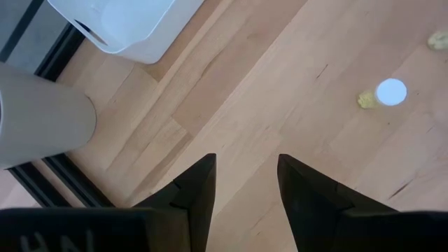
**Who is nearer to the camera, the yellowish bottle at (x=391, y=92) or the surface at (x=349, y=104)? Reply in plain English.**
The nearer one is the yellowish bottle at (x=391, y=92).

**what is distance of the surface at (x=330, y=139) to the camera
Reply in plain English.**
The camera is 29.0 centimetres from the surface at (x=330, y=139).

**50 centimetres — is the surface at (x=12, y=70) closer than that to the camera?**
Yes

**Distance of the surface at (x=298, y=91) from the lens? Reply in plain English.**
29.7 centimetres.

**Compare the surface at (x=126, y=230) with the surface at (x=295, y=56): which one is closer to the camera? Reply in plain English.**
I'd say the surface at (x=126, y=230).

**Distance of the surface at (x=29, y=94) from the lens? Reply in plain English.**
The surface at (x=29, y=94) sits about 24.6 centimetres away.

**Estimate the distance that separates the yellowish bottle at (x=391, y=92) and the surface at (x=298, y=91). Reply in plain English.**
Roughly 10.3 centimetres.

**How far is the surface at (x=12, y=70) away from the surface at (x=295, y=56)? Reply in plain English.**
approx 33.2 centimetres

